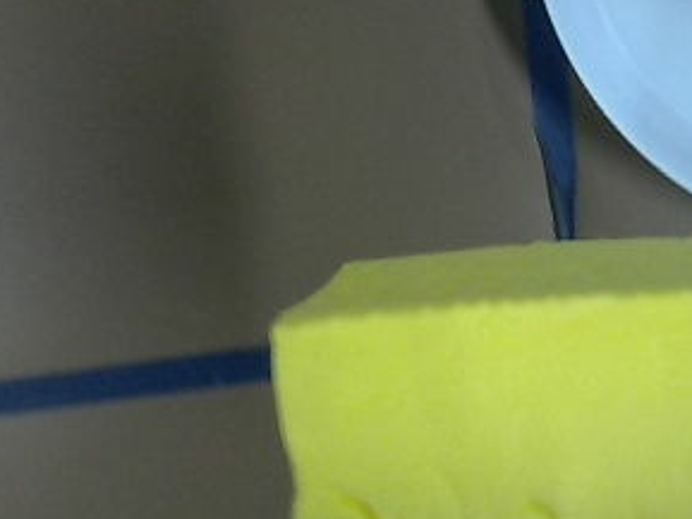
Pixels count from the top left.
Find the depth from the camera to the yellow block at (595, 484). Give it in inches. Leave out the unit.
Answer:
4.3
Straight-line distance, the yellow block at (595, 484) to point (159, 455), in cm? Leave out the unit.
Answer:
22.8
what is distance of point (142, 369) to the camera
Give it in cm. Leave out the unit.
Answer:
31.5
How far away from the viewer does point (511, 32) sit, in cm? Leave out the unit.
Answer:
28.1
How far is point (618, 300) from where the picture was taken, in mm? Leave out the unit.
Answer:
106
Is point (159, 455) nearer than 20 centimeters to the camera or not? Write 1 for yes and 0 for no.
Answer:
0
